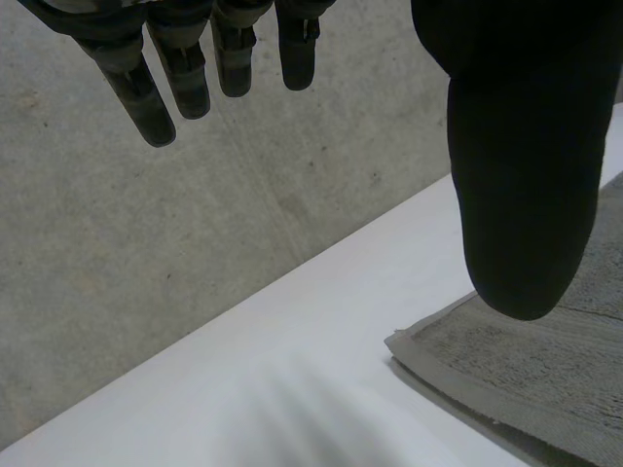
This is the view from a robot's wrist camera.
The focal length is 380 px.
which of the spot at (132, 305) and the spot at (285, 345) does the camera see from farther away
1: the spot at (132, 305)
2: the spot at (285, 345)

1

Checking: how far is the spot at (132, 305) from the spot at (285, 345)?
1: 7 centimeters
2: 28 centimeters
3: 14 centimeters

2

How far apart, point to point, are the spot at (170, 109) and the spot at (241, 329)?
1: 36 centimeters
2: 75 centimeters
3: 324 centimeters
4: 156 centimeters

1

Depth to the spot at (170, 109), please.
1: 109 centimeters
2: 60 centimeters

2

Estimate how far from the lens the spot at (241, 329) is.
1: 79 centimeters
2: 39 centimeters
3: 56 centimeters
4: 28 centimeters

3

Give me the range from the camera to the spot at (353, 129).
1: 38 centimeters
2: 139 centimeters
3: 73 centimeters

3

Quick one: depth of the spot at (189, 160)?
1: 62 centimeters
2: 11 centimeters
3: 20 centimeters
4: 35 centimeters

1

